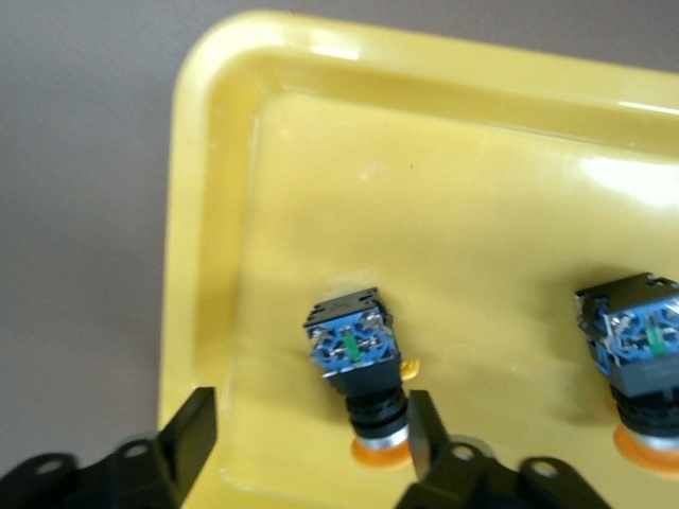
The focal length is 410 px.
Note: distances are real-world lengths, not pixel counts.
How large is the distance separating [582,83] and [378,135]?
0.080 meters

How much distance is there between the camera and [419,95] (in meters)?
0.167

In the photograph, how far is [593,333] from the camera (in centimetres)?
18.0

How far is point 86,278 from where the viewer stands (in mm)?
213

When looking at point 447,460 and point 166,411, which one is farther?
point 166,411

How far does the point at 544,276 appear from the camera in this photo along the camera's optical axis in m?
0.191

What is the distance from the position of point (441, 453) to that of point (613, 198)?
0.140m

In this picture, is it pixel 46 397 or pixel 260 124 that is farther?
pixel 46 397

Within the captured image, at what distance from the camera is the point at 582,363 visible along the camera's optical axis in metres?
0.201

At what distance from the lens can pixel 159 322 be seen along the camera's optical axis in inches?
8.52

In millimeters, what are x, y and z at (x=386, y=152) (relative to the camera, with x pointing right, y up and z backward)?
(20, 47, -184)

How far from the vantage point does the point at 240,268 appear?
0.204m

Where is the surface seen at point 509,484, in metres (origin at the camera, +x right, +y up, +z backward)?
(0.043, -0.058, -0.104)

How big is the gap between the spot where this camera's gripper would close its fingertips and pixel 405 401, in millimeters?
48

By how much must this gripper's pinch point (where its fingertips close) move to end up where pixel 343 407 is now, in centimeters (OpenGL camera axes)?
(1.1, -2.1, -5.6)

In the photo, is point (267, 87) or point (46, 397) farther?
point (46, 397)

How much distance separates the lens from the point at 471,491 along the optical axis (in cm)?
9.6

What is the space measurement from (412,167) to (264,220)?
73 mm

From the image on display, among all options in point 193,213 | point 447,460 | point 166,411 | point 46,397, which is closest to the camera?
point 447,460

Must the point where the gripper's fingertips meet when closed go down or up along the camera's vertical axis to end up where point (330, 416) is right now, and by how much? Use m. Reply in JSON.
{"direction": "down", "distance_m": 0.027}

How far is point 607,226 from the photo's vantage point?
183 millimetres

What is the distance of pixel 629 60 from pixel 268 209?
0.543 feet

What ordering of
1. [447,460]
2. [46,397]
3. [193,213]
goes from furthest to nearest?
[46,397] > [193,213] > [447,460]

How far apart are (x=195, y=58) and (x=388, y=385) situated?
0.503ft

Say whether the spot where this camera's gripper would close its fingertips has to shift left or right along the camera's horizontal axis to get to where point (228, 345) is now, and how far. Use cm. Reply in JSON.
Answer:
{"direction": "left", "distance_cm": 4.8}

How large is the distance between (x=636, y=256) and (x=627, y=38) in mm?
92

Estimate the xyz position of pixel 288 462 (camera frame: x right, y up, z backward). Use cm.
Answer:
(-3.1, -11.7, -23.1)
